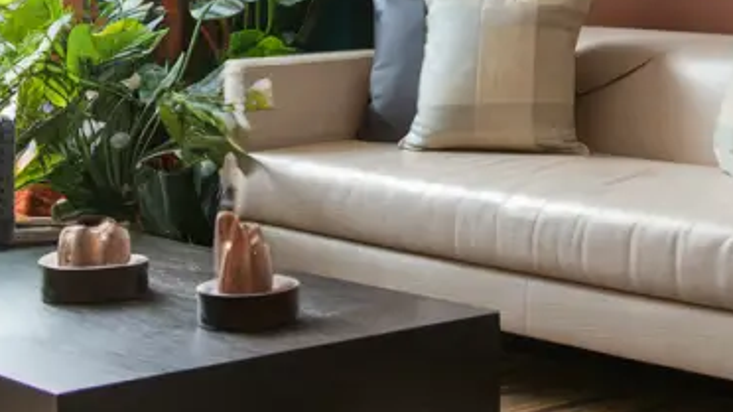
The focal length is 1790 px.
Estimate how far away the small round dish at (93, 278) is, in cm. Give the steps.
Edge pixels: (40, 279), (149, 279)
Actual span ≈ 17.4 cm
Apparent span = 149 - 40 = 109 px
Depth = focal length × actual span / apparent span = 1790 × 17.4 / 109 = 285.7 cm
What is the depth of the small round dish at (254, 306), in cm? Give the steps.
Edge pixels: (196, 307), (299, 301)
Actual span ≈ 15.3 cm
Apparent span = √((299 - 196)² + (307 - 301)²) = 103 px
Depth = focal length × actual span / apparent span = 1790 × 15.3 / 103 = 265.9 cm
